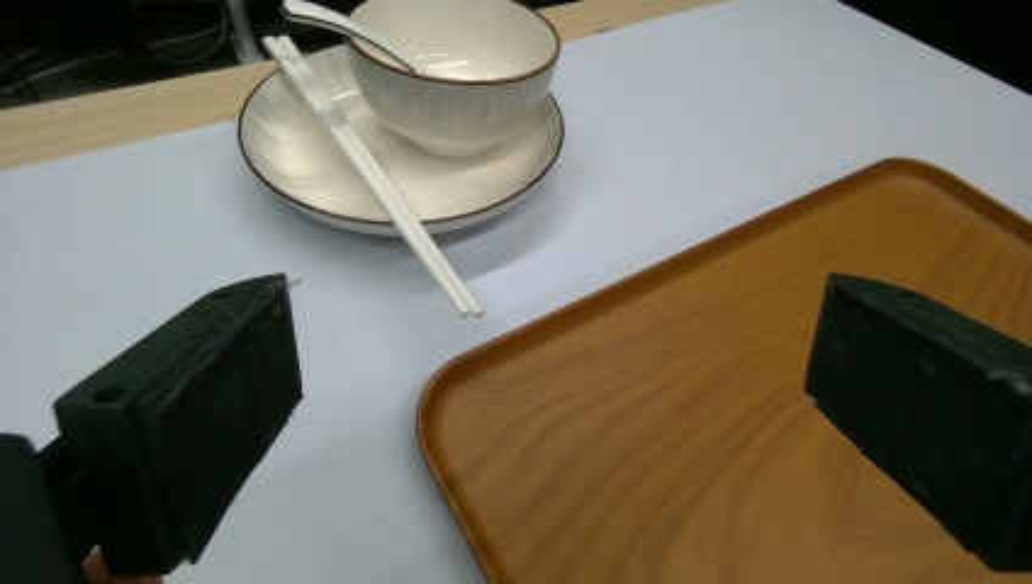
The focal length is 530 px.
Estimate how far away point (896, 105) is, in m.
0.42
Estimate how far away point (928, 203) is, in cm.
34.3
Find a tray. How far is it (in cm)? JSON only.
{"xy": [638, 458], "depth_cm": 21.4}
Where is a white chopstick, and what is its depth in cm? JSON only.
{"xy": [281, 47], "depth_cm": 32.0}
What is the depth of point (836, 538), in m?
0.20
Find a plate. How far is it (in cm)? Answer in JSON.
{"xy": [461, 191], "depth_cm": 29.9}
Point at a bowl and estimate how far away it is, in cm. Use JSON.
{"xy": [485, 42], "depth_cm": 31.9}
